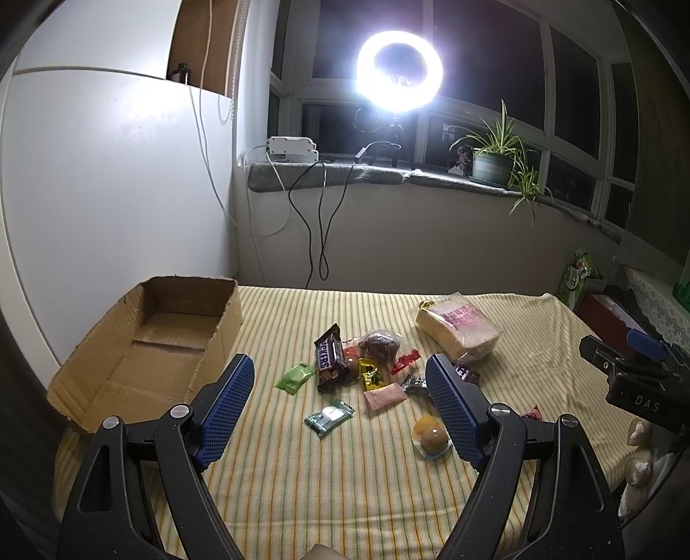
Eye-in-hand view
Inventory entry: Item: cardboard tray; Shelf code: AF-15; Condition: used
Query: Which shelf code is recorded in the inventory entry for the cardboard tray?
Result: Shelf code AF-15
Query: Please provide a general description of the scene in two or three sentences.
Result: An assortment of packaged snacks lies on a surface covered with a striped cloth, with an open cardboard box to the left. Black gripper arms with blue pads extend into the foreground. Behind the surface, a lit ring light and a potted plant stand on a ledge in front of dark windows.
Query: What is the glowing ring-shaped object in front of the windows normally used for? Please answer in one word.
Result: Lighting
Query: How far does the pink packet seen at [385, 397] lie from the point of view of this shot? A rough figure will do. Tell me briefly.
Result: Depth: 26 cm.
